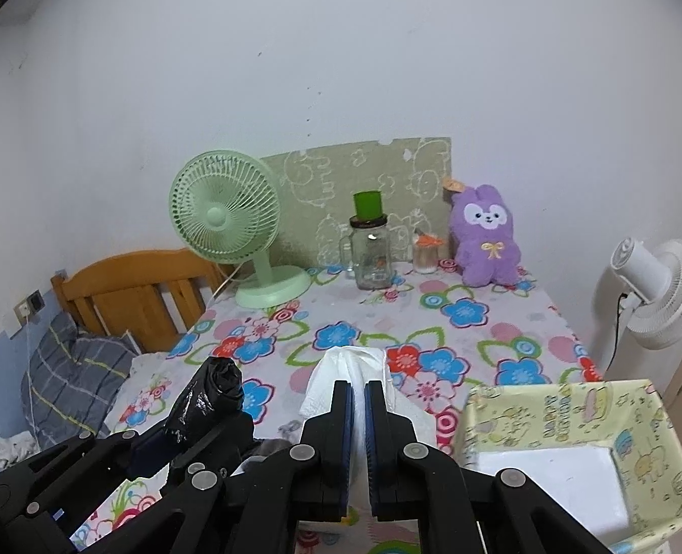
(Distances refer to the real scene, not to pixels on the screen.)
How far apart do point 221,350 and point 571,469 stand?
0.542 meters

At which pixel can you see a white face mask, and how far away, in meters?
(353, 370), 0.132 meters

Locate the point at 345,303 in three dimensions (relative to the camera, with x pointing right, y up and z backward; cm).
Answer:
(0.8, -5.0, -59.4)

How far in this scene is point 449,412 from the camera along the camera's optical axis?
12.63 inches

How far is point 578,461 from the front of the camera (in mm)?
201

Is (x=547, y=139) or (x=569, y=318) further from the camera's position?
(x=569, y=318)

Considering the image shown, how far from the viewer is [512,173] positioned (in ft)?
1.976

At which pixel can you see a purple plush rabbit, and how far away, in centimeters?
(485, 239), 55.5 centimeters

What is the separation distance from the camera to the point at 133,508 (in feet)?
0.751

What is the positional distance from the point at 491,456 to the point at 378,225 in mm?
431

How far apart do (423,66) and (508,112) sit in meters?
0.207

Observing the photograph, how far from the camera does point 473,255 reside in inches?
22.10

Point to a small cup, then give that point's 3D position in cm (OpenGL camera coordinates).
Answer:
(426, 254), at (17.9, 4.9, -63.5)

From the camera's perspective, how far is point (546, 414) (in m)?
0.210

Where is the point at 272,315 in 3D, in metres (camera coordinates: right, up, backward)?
(-0.133, -0.073, -0.592)

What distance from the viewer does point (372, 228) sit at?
1.869 ft

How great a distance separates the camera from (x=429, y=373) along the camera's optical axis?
386mm

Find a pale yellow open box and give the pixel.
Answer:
[656, 416]

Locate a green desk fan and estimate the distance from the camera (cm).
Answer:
[237,224], 51.1 cm

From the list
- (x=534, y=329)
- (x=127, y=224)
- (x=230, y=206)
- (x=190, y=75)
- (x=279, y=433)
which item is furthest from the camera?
(x=127, y=224)

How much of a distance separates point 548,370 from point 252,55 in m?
0.838

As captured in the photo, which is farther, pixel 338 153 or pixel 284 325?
pixel 338 153

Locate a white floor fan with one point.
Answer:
(662, 289)
